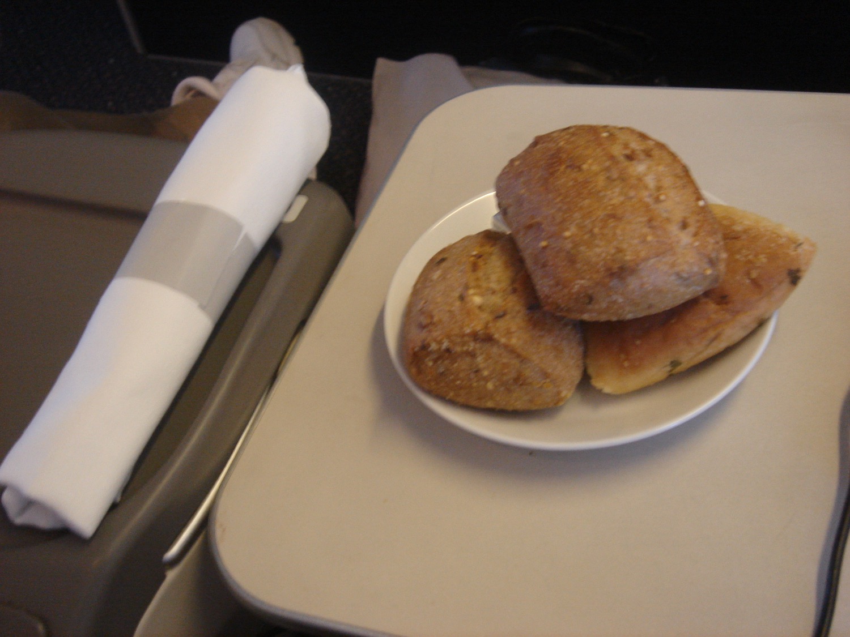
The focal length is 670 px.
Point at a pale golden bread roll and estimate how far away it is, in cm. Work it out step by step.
Position in the image: (705, 314)
Opposite edges: (596, 385), (805, 238)
Apparent size = √((805 - 596)² + (385 - 238)²) = 256 px
Real size ≈ 9.6 cm
Depth = focal length × real size / apparent size = 670 × 9.6 / 256 = 25.1 cm
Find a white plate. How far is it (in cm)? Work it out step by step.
Position in the image: (587, 400)
Opposite edges: (387, 305), (693, 417)
Apparent size = √((693 - 387)² + (417 - 305)²) = 326 px
Real size ≈ 12.5 cm
Depth = focal length × real size / apparent size = 670 × 12.5 / 326 = 25.7 cm
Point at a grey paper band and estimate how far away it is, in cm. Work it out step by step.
Position in the image: (190, 252)
Opposite edges: (136, 239), (246, 268)
Apparent size = √((246 - 136)² + (268 - 239)²) = 114 px
Real size ≈ 5.5 cm
Depth = focal length × real size / apparent size = 670 × 5.5 / 114 = 32.3 cm
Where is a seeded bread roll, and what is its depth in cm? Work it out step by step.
Position in the image: (610, 224)
Opposite edges: (508, 165), (717, 283)
Apparent size = √((717 - 508)² + (283 - 165)²) = 240 px
Real size ≈ 8.7 cm
Depth = focal length × real size / apparent size = 670 × 8.7 / 240 = 24.3 cm
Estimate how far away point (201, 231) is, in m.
0.324
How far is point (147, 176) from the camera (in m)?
0.398
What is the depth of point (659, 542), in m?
0.247
